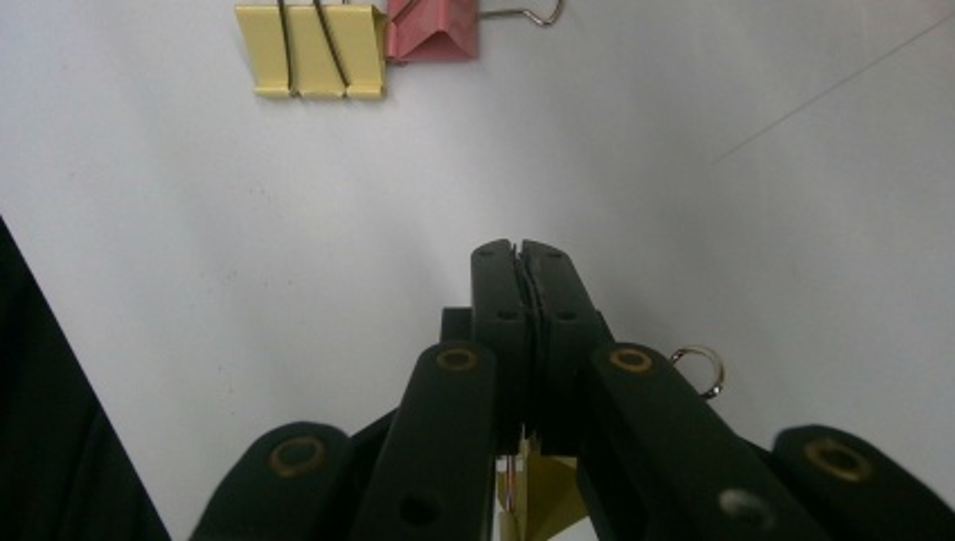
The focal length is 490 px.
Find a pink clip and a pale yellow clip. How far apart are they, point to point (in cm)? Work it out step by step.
Pink clip: at (433, 25), depth ≈ 14.2 cm
Pale yellow clip: at (366, 71), depth ≈ 15.0 cm
Gap across the image ≈ 2.4 cm
Depth gap = 15.0 - 14.2 = 0.8 cm
Straight-line distance = sqrt(gap across the image^2 + depth gap^2) = sqrt(2.4^2 + 0.8^2) = 2.5 cm
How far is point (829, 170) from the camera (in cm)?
14.9
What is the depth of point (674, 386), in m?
0.067
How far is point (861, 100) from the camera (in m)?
0.149
